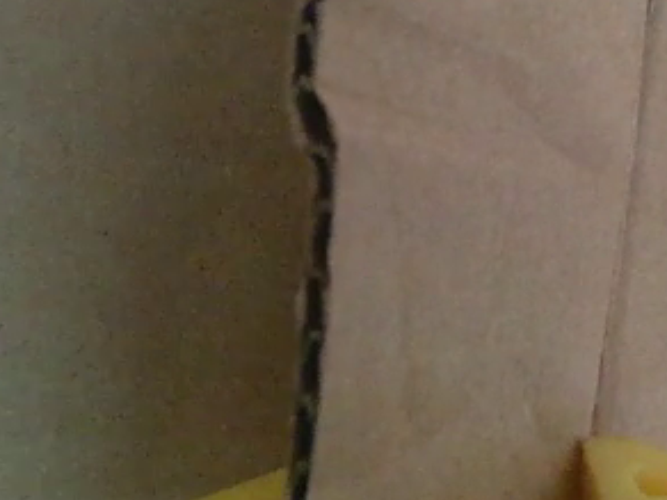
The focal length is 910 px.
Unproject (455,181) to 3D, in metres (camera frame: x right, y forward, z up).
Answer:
(0.009, 0.065, 0.005)

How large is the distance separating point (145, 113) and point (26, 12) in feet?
0.05

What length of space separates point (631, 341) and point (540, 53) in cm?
3.3

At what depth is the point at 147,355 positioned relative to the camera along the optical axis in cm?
10.0

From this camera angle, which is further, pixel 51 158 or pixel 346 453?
pixel 51 158

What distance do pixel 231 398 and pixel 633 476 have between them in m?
0.04

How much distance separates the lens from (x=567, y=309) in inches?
3.01

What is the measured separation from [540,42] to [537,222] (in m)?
0.01

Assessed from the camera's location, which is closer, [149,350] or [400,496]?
[400,496]

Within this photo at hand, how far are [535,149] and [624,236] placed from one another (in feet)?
0.07

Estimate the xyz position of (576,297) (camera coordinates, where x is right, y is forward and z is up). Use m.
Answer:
(0.021, 0.077, -0.004)

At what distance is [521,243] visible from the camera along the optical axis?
0.233ft

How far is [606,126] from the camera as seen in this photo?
7.9 cm

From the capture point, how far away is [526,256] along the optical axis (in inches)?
2.82

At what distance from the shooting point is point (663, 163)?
88 mm

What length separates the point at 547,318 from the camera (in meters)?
0.07

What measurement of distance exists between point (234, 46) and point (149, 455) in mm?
44

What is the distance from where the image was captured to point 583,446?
8.6cm

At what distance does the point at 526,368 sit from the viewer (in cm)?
7.3

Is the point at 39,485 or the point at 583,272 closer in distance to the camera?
the point at 583,272

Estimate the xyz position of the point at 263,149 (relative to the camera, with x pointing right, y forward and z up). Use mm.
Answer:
(-7, 100, 11)
